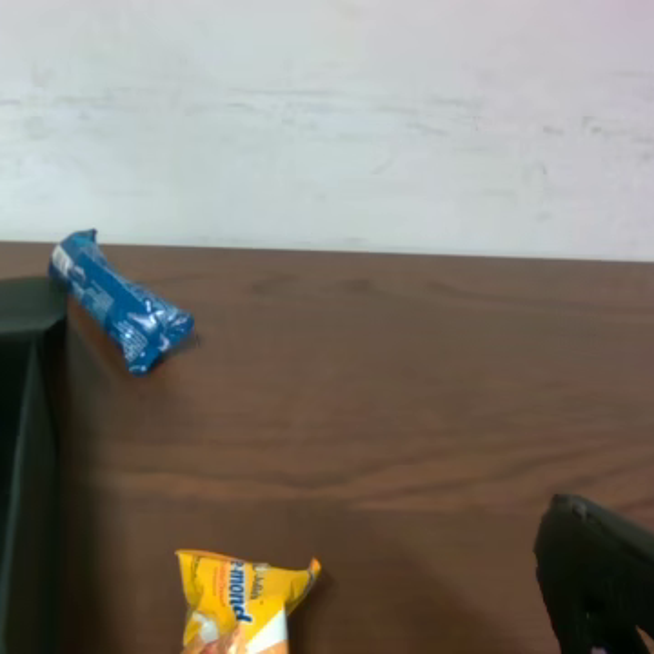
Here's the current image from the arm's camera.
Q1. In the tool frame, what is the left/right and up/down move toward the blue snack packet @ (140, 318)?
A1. 8 centimetres left, 10 centimetres down.

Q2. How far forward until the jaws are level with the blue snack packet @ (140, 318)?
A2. Roughly 32 centimetres.

